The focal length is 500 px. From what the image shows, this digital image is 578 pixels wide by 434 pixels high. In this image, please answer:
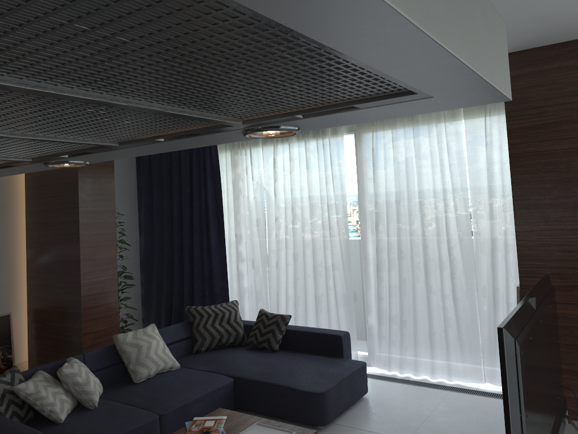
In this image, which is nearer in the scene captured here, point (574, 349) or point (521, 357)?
point (521, 357)

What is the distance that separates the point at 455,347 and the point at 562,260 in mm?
2292

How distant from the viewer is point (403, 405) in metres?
4.38

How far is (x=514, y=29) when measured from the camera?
7.99 ft

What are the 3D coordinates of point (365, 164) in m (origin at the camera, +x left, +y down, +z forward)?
(-0.81, -0.55, 5.20)

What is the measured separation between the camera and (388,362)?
519 centimetres

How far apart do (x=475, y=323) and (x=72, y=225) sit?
13.6 feet

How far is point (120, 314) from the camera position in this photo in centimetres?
694

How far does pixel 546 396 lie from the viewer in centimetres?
217

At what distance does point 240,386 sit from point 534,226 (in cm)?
275

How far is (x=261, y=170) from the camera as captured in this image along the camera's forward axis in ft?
19.8

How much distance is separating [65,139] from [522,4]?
2.23 meters

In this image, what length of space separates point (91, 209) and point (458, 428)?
406cm

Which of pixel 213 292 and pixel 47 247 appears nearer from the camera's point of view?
pixel 47 247

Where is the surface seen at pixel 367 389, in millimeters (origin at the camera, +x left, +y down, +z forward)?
(-702, 1530, 4617)

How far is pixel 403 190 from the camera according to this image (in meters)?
5.02

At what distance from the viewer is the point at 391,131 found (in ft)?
16.6

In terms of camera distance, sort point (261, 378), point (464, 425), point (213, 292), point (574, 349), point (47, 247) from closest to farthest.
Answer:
point (574, 349), point (464, 425), point (261, 378), point (47, 247), point (213, 292)

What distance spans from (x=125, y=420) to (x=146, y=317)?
367 cm

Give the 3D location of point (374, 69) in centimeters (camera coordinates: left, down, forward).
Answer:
(-5, -8, 26)

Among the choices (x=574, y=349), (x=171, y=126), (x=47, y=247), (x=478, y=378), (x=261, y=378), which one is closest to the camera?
(x=171, y=126)

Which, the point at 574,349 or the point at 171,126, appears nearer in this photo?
the point at 171,126

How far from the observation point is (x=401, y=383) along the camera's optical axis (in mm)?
4887
